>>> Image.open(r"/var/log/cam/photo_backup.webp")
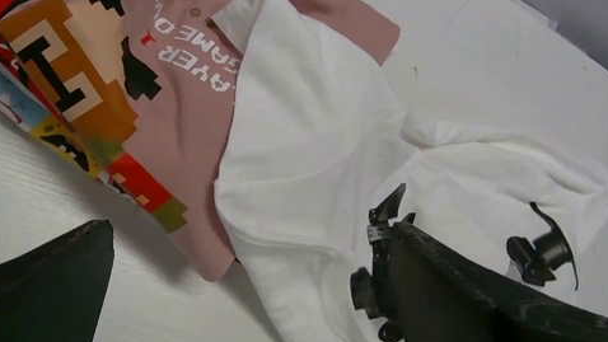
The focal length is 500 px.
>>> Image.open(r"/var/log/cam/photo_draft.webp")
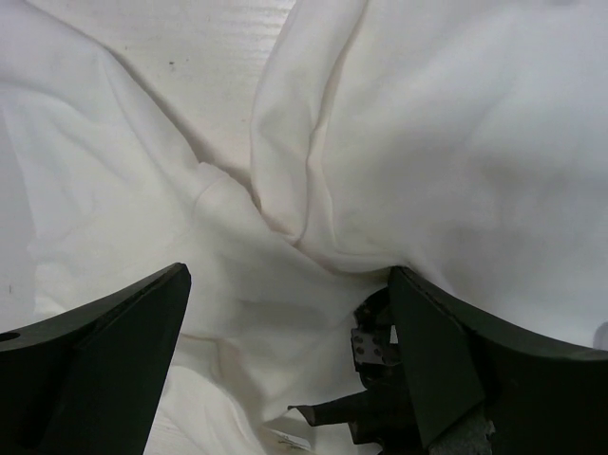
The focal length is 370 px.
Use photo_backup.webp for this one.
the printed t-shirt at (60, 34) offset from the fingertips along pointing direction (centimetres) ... 15.9
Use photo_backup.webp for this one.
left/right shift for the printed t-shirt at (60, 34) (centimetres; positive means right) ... -11.2
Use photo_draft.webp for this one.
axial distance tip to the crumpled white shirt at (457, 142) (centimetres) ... 4.2
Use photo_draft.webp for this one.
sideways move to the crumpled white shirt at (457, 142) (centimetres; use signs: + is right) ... +6.8
